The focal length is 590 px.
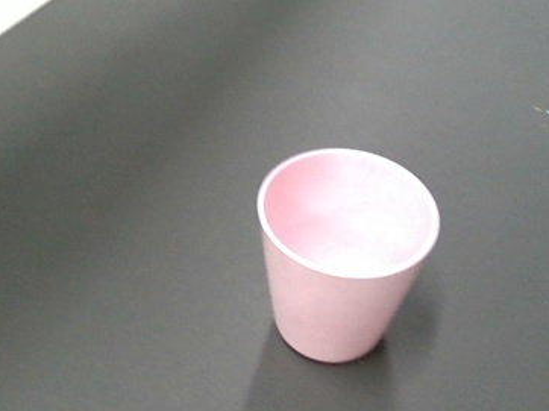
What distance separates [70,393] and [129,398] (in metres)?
0.027

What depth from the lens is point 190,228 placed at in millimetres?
346

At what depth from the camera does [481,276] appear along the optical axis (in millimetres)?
327

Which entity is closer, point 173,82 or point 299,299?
point 299,299

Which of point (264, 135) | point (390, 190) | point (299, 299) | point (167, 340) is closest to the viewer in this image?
point (299, 299)

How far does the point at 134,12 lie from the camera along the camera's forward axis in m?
0.530

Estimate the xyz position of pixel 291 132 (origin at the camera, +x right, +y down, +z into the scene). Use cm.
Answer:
(1.2, -5.0, 41.4)

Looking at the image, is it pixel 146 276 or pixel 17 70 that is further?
pixel 17 70

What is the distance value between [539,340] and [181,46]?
0.352 metres

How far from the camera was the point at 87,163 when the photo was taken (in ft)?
1.261

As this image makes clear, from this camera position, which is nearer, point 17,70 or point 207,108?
point 207,108

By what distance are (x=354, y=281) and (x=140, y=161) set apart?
211 millimetres

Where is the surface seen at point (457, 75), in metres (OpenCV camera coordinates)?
(0.147, -0.104, 0.476)

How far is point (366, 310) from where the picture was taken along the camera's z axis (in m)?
0.241

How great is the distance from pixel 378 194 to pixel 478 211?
0.121 m

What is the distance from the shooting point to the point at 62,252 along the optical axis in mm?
329

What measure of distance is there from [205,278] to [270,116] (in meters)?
0.153

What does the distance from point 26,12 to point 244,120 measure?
0.248 meters

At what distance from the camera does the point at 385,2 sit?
0.562 meters

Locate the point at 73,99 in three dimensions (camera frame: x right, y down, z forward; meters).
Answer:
(-0.145, -0.076, 0.435)

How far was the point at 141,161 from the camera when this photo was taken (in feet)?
1.272

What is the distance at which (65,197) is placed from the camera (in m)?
0.362

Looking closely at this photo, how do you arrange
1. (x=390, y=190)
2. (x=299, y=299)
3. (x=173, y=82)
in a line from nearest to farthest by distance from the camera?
(x=299, y=299)
(x=390, y=190)
(x=173, y=82)
